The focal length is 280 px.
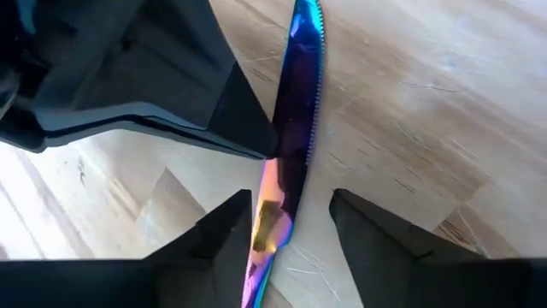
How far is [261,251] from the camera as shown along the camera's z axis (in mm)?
112

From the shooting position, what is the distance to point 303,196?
104 millimetres

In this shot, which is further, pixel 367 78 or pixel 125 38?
pixel 367 78

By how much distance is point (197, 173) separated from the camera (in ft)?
0.405

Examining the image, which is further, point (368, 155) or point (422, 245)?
point (368, 155)

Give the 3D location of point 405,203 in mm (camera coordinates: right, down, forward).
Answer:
(43, 16, 89)

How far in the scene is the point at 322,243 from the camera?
101 mm

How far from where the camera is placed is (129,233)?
0.143 metres

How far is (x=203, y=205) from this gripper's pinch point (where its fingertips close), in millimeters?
44

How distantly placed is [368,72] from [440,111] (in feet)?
0.083

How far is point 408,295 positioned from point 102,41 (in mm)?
90

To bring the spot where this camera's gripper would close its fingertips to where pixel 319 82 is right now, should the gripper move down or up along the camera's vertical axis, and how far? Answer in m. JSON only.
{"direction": "up", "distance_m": 0.044}

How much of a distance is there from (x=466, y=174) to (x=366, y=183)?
0.029 m

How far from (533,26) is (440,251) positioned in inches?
2.63

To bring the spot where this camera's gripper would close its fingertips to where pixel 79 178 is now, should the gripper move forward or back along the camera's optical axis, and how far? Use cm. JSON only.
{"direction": "forward", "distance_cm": 5.2}

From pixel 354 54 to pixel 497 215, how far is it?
0.065m

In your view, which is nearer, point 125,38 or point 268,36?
point 125,38

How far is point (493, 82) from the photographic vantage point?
0.258ft

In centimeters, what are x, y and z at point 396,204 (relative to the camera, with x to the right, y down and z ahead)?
(4.0, 1.6, 9.0)

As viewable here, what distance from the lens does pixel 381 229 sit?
0.073 m

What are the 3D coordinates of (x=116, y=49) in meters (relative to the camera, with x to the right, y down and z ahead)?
(-0.037, -0.025, 0.065)

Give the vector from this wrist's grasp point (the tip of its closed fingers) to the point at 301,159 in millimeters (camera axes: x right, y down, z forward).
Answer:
(0, -17, -6)

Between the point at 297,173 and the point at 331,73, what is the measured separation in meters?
0.038

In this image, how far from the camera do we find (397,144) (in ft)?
0.293

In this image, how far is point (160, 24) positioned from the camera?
71 millimetres
